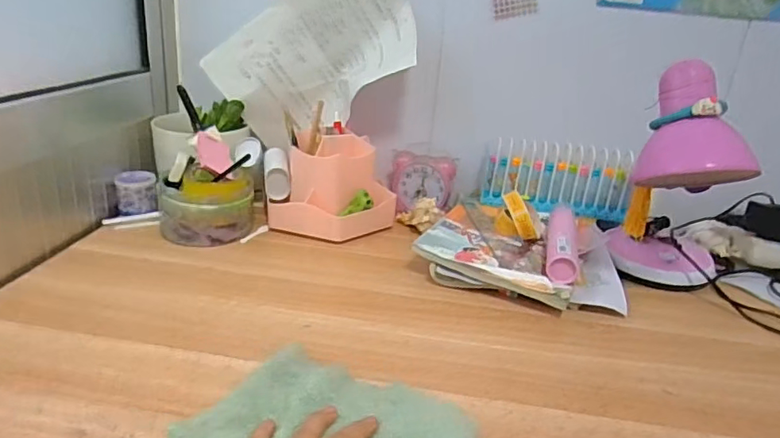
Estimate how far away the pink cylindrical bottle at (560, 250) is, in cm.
67.4
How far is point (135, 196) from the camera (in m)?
0.732
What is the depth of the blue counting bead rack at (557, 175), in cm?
78.8
